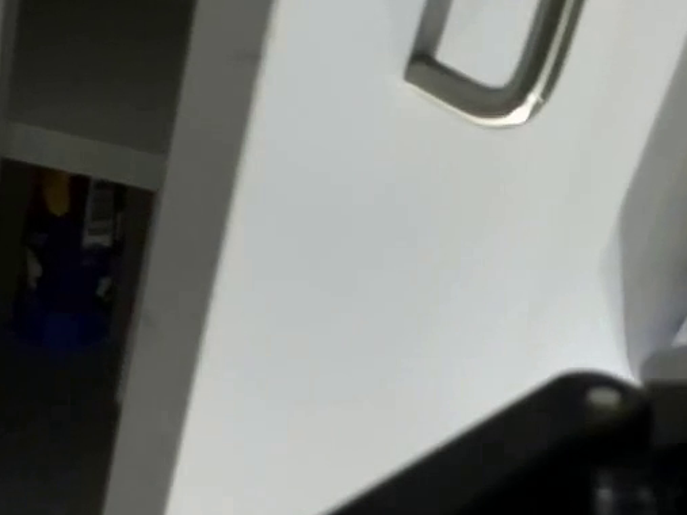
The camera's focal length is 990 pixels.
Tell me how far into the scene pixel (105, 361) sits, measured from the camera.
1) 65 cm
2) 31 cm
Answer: 1
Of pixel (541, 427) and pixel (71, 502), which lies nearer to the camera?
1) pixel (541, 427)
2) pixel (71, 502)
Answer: 1
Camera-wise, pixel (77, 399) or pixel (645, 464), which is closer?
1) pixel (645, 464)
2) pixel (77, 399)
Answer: 1
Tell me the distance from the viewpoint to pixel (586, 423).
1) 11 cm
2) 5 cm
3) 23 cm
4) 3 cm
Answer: 1
